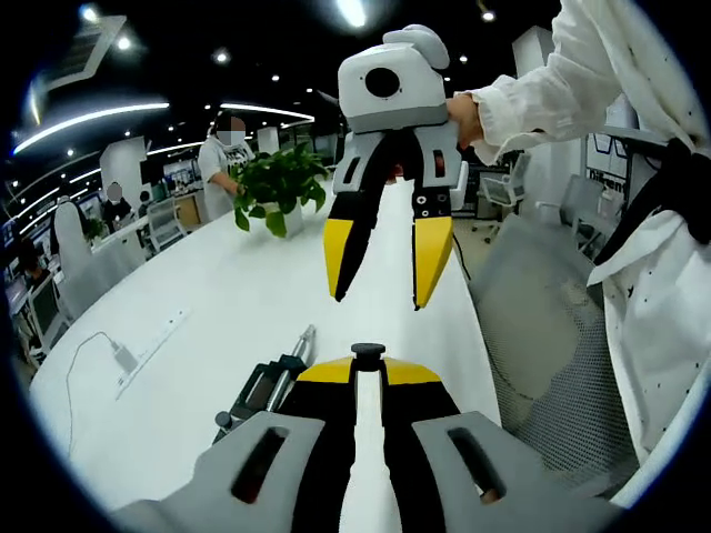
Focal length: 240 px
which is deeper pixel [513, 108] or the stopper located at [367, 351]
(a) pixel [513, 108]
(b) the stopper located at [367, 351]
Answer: a
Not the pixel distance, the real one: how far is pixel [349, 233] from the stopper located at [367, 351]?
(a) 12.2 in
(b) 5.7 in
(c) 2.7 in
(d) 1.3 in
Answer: c
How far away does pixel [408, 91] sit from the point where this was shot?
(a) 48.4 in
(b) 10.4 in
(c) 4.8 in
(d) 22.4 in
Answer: c
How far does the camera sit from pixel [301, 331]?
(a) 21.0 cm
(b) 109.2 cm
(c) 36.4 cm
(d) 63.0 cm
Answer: c
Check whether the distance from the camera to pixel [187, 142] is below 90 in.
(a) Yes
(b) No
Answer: b
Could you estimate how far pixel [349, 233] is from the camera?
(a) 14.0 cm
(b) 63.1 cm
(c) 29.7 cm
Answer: a
